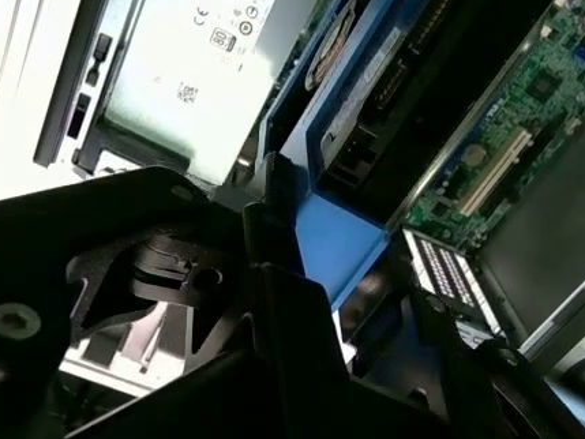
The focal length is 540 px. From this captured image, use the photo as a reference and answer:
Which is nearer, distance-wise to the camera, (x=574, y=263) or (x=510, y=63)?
(x=510, y=63)

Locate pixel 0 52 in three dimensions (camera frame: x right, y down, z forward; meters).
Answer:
(-0.233, -0.133, 0.432)

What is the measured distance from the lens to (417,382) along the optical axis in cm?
10.2

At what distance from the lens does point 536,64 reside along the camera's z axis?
42.7 centimetres

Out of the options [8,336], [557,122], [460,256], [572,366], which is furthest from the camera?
[572,366]

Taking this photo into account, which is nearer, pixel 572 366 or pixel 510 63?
pixel 510 63

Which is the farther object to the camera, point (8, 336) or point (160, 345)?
point (160, 345)

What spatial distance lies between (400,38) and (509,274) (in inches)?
13.94

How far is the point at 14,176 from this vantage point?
0.484 m

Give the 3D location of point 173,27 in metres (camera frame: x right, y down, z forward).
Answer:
(-0.060, -0.096, 0.275)

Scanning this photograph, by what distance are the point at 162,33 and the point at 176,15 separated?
0.011 metres

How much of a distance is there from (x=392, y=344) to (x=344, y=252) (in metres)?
0.025

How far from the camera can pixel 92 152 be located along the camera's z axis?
0.295 meters

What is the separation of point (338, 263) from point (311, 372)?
0.057 meters

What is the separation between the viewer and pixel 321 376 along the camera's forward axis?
78mm

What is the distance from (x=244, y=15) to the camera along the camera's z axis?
27.3 centimetres

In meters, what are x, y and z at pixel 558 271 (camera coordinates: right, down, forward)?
(0.186, 0.037, 0.376)

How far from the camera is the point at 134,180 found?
0.342ft

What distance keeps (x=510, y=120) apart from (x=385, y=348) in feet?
1.238

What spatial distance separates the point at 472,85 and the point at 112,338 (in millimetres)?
515

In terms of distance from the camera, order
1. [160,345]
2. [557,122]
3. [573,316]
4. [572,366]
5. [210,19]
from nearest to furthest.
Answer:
1. [210,19]
2. [573,316]
3. [160,345]
4. [557,122]
5. [572,366]

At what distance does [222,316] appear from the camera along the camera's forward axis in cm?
10.5

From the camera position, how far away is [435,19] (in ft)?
0.414
